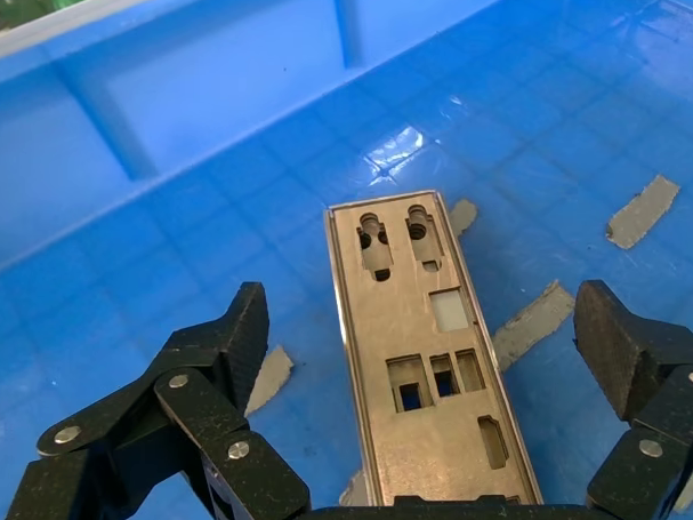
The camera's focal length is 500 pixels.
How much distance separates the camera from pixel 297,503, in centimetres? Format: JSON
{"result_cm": 7.8}
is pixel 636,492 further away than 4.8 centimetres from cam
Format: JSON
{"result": true}
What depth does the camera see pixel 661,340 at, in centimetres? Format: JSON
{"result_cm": 11.8}
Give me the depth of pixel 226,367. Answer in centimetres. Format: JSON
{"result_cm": 12.5}
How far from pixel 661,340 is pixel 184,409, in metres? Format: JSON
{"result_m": 0.113}
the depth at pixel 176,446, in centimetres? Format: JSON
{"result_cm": 10.8}
